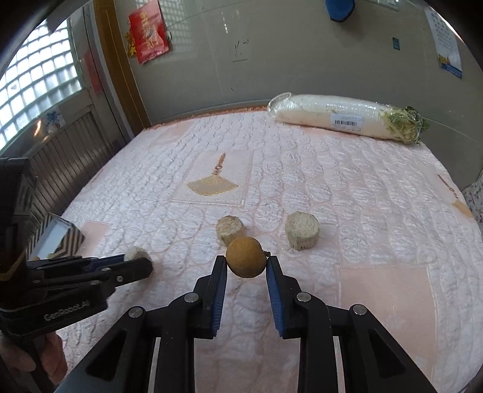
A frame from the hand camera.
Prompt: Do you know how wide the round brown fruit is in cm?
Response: 2.3cm

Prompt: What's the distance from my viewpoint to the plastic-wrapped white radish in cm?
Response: 26.3cm

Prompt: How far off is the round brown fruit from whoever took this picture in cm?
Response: 10.7cm

